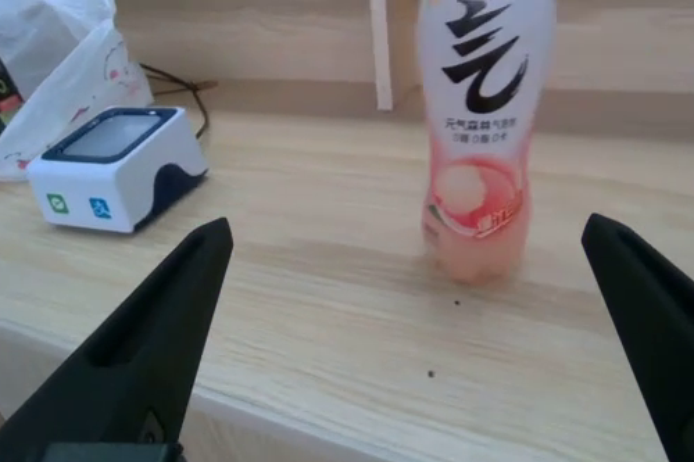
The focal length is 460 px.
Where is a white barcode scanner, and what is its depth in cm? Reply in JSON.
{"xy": [115, 174], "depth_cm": 34.7}
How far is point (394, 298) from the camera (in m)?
0.285
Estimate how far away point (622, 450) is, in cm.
19.7
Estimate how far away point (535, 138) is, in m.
0.445
